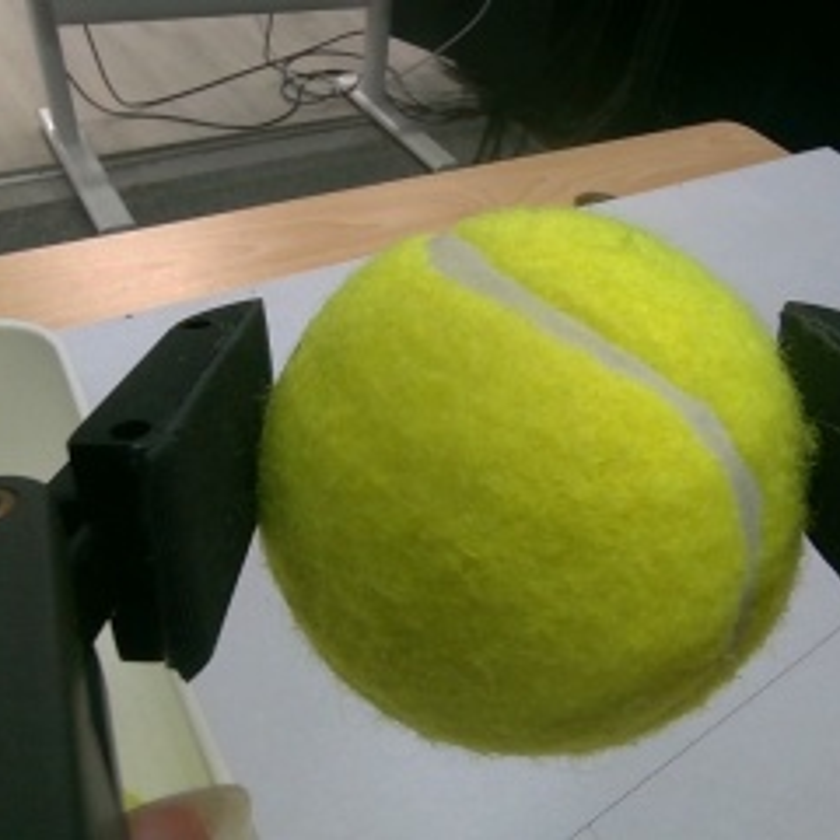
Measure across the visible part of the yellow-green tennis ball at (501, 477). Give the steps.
True size ≈ 6.6 cm
Edge pixels: (265, 458), (802, 503)
Apparent size = √((802 − 265)² + (503 − 458)²) = 539 px
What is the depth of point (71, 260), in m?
0.43
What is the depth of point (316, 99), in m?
2.18
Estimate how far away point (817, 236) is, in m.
0.56
